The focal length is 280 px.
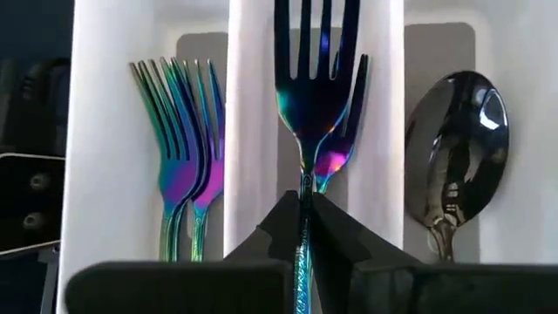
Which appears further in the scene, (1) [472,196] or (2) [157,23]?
(2) [157,23]

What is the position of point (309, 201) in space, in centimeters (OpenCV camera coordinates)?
(1.0, 1.5, 9.5)

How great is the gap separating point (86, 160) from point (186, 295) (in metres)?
0.105

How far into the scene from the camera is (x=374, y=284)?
4.9 centimetres

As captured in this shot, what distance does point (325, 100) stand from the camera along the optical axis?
0.334 feet

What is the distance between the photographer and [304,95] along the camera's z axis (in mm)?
102

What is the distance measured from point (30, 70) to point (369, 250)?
0.187m

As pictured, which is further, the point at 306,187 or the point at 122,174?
the point at 122,174

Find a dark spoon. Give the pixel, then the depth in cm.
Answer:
(455, 148), 11.1 cm

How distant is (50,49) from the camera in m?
0.160

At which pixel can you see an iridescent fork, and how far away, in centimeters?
(316, 83), 10.1 centimeters

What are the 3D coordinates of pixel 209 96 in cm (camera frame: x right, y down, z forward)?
(-3.4, -3.0, 14.3)

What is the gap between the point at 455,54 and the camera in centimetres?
12.9

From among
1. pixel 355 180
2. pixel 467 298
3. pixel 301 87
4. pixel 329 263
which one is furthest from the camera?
pixel 355 180

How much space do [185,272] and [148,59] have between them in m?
0.136

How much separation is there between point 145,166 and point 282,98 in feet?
0.273

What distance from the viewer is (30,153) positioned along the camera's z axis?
0.133 m

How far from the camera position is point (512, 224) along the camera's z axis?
119mm

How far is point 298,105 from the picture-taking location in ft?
0.335
